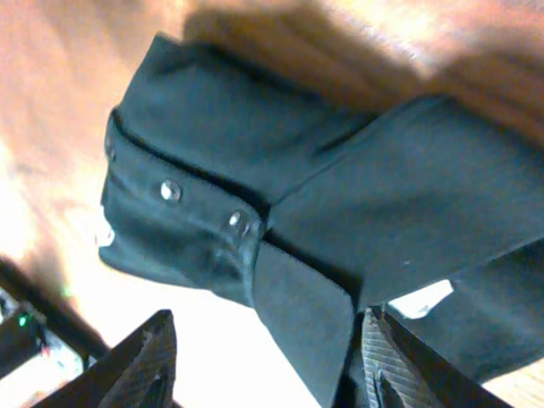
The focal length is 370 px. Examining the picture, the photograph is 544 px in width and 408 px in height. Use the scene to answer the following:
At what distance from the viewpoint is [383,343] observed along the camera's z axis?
7.9cm

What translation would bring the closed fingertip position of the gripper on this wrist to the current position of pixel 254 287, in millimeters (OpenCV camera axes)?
(-8, 10, 103)

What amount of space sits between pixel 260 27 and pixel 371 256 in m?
0.136

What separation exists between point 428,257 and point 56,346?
466mm

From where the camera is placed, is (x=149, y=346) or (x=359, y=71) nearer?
(x=149, y=346)

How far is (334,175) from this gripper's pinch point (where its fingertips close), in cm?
9.4

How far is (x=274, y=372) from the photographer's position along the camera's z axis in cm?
30.1

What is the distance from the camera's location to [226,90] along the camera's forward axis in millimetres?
184

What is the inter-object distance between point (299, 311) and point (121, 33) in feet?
0.718

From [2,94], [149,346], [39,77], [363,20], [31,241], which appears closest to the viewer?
[149,346]

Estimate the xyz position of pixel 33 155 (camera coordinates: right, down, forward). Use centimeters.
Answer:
(-24.3, -4.9, 36.8)

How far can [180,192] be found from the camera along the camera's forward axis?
19.3cm

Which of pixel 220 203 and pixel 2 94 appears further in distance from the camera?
pixel 2 94

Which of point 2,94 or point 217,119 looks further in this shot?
point 2,94

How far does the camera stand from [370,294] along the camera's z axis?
0.165 m

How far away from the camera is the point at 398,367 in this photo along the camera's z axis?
0.071m

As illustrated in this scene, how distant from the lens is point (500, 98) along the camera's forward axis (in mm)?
160

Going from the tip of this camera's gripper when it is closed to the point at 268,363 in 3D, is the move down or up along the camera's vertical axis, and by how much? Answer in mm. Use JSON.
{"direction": "down", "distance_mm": 96}

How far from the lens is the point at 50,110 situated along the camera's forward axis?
1.068 feet

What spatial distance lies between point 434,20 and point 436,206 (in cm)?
8.3

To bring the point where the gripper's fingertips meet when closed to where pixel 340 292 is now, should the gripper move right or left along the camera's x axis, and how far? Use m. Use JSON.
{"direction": "right", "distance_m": 0.033}

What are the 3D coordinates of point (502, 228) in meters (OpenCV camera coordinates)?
(0.085, 0.009, 0.136)

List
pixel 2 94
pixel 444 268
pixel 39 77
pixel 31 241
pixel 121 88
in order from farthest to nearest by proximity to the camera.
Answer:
1. pixel 31 241
2. pixel 2 94
3. pixel 39 77
4. pixel 121 88
5. pixel 444 268

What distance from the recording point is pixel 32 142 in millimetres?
360

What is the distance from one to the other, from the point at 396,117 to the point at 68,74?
10.57 inches

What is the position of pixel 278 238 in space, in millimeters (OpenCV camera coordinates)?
(3, 17, 186)

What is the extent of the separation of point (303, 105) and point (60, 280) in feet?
1.320
